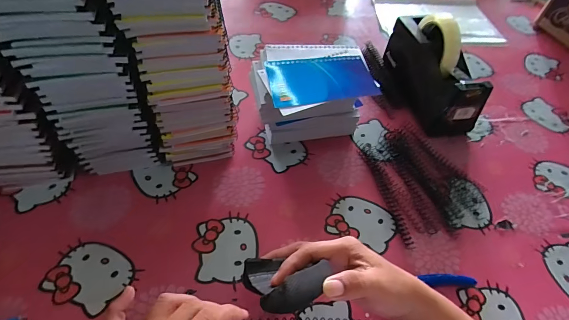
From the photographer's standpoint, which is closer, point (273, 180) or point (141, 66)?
point (141, 66)

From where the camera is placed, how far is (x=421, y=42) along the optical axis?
0.524 m

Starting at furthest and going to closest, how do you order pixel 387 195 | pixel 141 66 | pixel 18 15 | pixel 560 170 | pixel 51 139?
pixel 560 170 > pixel 387 195 > pixel 51 139 > pixel 141 66 > pixel 18 15

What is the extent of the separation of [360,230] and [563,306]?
0.785 ft

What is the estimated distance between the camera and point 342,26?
0.713m

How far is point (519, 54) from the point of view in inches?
26.66

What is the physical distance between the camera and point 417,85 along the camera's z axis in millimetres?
541

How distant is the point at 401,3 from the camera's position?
80.3 centimetres

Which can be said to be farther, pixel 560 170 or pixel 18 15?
pixel 560 170

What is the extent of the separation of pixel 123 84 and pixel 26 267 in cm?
22.9

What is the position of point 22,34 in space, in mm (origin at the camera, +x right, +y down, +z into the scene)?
(-221, -106, 279)

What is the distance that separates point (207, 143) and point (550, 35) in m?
0.779

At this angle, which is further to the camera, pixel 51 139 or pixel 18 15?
pixel 51 139

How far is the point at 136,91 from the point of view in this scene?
35.7 cm

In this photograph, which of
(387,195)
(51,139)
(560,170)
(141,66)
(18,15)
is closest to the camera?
(18,15)

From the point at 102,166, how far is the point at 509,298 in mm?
518

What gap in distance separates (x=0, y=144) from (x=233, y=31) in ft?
1.391

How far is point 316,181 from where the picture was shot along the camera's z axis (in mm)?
459

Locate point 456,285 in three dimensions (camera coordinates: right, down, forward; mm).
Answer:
(196, 144, 379)

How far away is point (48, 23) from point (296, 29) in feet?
1.607

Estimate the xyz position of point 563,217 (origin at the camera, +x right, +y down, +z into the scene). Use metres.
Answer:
(0.377, 0.078, 0.448)

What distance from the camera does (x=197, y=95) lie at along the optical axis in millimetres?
382

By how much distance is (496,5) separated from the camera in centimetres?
78.3
